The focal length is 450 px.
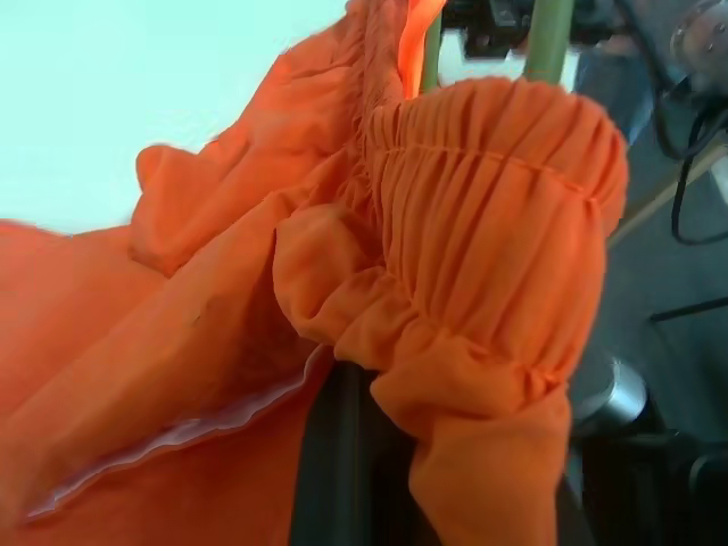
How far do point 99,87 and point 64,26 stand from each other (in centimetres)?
5.7

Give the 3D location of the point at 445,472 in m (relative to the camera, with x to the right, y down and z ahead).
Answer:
(0.012, 0.031, 0.069)

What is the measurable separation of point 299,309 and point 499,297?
0.110ft

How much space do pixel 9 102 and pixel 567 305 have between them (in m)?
0.313

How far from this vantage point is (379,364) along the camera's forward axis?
72 mm

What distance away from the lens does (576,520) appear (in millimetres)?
66

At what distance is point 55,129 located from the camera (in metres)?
0.255

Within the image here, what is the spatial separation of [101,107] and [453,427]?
11.69 inches

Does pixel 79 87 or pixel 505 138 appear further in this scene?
pixel 79 87

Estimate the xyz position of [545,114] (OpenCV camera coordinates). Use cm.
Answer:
(2.7, -2.4, 6.7)

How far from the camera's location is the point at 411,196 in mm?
69

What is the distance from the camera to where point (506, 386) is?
6.9 cm

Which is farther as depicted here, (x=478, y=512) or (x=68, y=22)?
(x=68, y=22)

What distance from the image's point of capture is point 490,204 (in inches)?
2.70

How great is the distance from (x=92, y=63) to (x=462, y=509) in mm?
338

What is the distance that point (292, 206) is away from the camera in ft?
0.347

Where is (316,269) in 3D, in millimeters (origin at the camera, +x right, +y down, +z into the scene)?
(-8, -1, 80)

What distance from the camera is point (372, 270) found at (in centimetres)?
7.4

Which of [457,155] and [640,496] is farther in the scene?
[640,496]

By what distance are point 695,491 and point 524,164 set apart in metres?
0.296

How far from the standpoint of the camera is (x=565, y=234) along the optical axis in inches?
2.68
